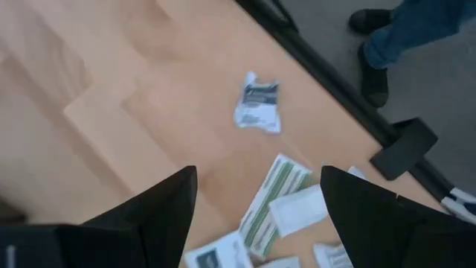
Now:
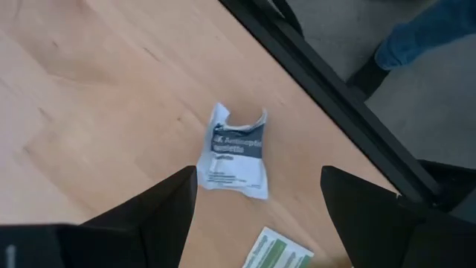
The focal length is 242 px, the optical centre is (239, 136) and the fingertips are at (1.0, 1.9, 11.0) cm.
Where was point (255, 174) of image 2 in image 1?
[272, 116]
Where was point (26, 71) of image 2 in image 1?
[127, 54]
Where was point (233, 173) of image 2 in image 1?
[258, 115]
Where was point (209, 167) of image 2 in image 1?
[242, 112]
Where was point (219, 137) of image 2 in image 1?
[250, 91]
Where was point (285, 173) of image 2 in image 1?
[292, 118]
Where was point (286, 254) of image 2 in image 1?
[294, 172]
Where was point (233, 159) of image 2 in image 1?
[258, 107]
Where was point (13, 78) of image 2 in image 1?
[119, 58]
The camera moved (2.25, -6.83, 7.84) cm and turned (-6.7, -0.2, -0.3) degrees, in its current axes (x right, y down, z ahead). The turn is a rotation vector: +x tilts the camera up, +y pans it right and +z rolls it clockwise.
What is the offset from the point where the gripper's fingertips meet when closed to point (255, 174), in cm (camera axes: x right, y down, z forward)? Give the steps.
Same point in image 1: (272, 116)
Lens distortion: small
Corrected for the turn = (272, 116) rotated by (6.7, 0.2, 0.3) degrees = (274, 87)
Disparity in y = 87 - 174 = -87 px
Pixels from centre = 87 - 136 = -49 px
Depth = (focal length * move down - pixels from centre * move ahead) / disparity = (242 * (-6.83) - (-49) * 7.84) / (-87) = (-1652.86 - (-384.16)) / (-87) = -1268.7 / (-87) = 14.6 cm
Right of the camera = (x - centre x) * depth / focal length = (255 - 239) * 14.6 / 242 = 1.0 cm
Down from the camera = (y - centre y) * depth / focal length = (174 - 136) * 14.6 / 242 = 2.3 cm
From the fingertips = (right, down, depth) - fingertips = (1.0, 2.3, 14.6) - (1.0, 1.9, 11.0) = (0.0, 0.4, 3.6) cm
Between the fingers? no
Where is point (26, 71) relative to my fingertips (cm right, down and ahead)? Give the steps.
Same point in image 1: (127, 54)
Lens distortion: small
Corrected for the turn = (127, 54) rotated by (6.7, 0.2, 0.3) degrees = (123, 21)
Disparity in x = 123 - 26 = 97 px
Pixels from centre = 123 - 239 = -116 px
Depth = (focal length * move right - pixels from centre * move ahead) / disparity = (242 * 2.25 - (-116) * 7.84) / 97 = (544.5 - (-909.44)) / 97 = 1453.94 / 97 = 15.0 cm
Right of the camera ≈ -13.5 cm
Down from the camera ≈ -4.1 cm
From the fingertips = (right, down, depth) - fingertips = (-13.5, -4.1, 15.0) - (1.0, 1.9, 11.0) = (-14.5, -6.0, 4.0) cm
Between the fingers? no
